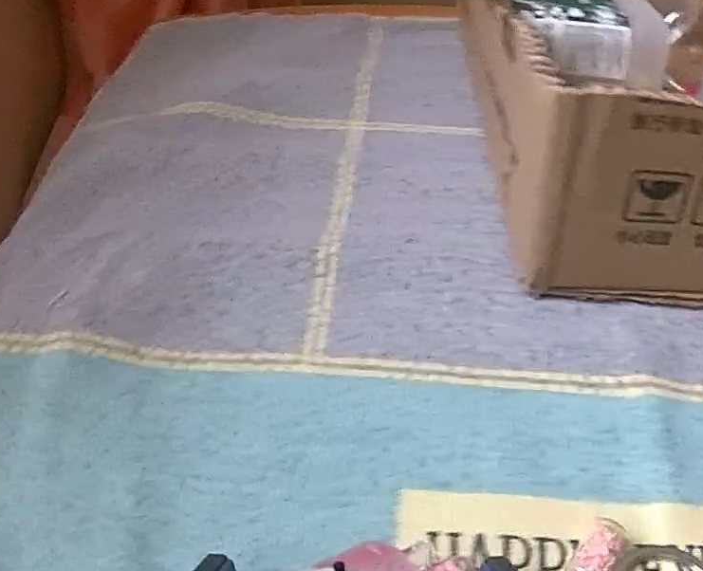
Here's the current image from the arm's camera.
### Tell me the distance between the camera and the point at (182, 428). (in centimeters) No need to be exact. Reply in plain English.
19 centimetres or so.

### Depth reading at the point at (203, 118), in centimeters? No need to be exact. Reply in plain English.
Depth: 32 centimetres.

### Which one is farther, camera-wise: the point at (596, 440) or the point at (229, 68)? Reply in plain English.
The point at (229, 68) is the more distant one.

